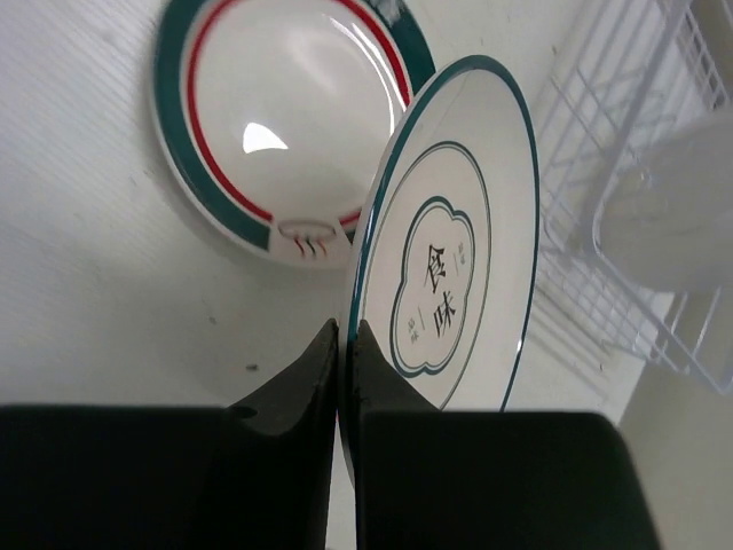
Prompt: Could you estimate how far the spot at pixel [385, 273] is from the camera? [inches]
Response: 6.6 in

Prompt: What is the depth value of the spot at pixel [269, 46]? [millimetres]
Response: 276 mm

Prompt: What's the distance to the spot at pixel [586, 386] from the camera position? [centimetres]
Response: 51.6 cm

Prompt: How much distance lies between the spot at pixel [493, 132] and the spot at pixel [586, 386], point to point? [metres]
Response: 0.418 m

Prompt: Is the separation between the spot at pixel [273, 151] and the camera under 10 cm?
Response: No

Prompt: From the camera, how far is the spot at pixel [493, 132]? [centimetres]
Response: 20.0 cm

